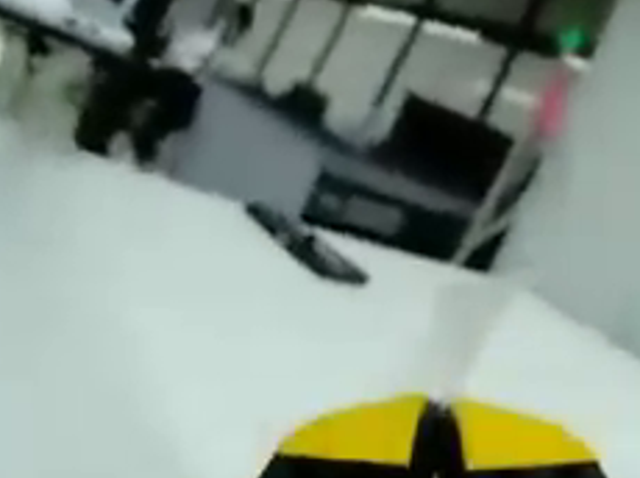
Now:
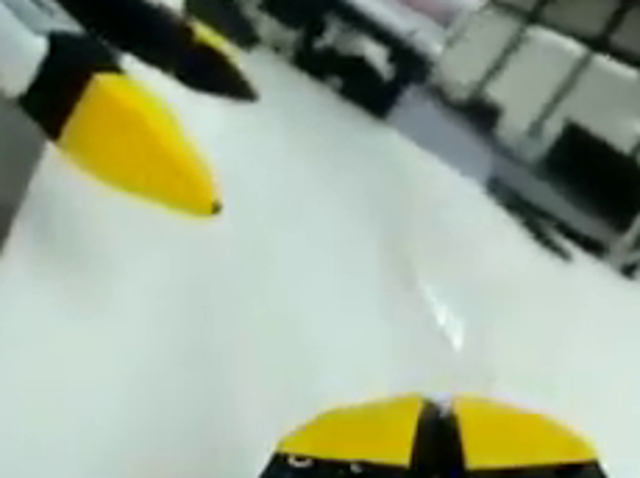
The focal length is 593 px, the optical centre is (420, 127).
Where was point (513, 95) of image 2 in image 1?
[341, 81]
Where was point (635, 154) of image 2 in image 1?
[482, 116]
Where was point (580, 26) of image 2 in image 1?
out of view
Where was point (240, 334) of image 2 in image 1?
out of view
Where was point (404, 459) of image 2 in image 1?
on the gripper
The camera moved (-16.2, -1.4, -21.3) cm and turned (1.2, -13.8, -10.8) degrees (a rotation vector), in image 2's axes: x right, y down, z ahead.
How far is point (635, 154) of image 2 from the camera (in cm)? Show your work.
In image 1: (482, 116)
Lens distortion: too large to triangulate
Depth ≈ 406.0 cm
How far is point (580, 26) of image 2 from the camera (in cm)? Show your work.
In image 1: out of view, so can't triangulate
Depth ≈ 483.8 cm
